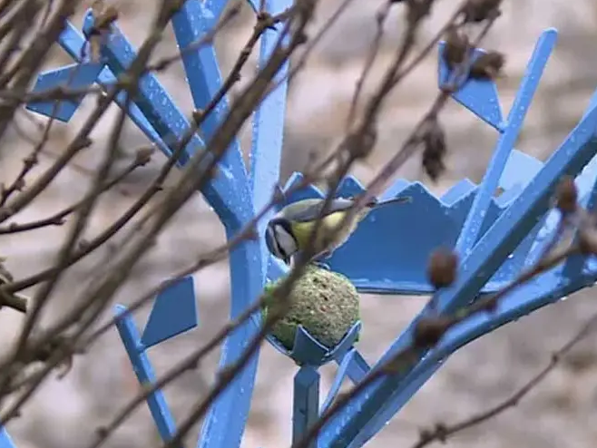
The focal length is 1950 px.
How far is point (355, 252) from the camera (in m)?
1.57
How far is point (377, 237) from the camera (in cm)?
155.9
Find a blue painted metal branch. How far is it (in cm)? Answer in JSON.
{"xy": [454, 297], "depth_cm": 132.1}
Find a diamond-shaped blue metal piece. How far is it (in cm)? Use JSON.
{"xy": [171, 313], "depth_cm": 149.6}
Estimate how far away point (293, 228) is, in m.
1.49
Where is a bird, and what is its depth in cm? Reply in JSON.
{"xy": [306, 220], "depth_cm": 147.5}
